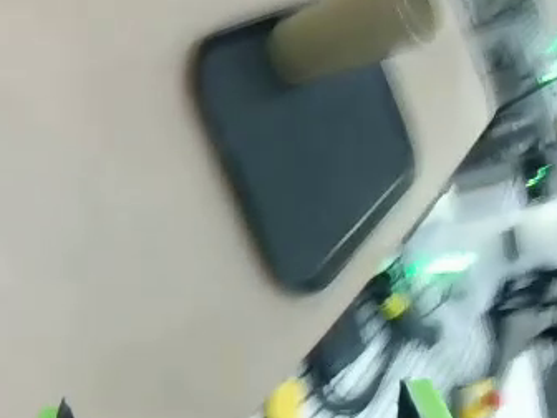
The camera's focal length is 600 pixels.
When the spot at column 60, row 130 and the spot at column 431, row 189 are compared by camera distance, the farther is the spot at column 431, row 189.
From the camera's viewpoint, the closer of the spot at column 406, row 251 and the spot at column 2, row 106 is the spot at column 2, row 106.
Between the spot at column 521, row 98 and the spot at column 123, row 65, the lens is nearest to the spot at column 123, row 65.
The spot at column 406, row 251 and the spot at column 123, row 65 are 0.727 m apart.
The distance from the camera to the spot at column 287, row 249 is 0.565 m.
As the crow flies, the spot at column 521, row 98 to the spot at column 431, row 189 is 1.853 m.
